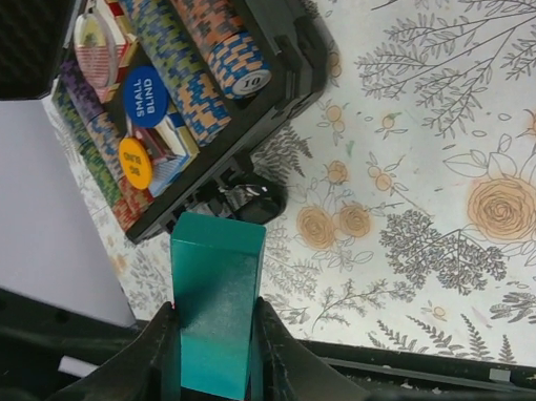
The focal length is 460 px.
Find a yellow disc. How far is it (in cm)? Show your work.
Position in the image: (132, 164)
Edges: (127, 136), (145, 189)
Apparent span = √((145 - 127)² + (189 - 136)²) = 56 px
Actual span ≈ 4.9 cm
Distance = focal length · actual span / apparent span = 460 · 4.9 / 56 = 40.2 cm
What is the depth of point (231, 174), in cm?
37.3
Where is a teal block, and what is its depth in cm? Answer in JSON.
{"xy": [217, 303], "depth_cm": 13.9}
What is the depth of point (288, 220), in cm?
40.7
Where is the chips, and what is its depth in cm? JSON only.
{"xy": [177, 60], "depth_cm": 33.1}
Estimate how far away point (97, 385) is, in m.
0.08
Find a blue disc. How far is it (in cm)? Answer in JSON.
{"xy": [144, 97], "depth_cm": 37.3}
